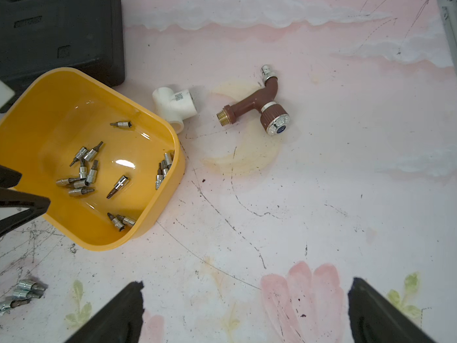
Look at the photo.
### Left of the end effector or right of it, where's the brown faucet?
Right

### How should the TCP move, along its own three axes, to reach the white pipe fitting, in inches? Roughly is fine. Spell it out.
Four inches left; one inch up; ten inches forward

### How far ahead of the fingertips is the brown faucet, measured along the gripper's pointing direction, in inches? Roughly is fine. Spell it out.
Eleven inches

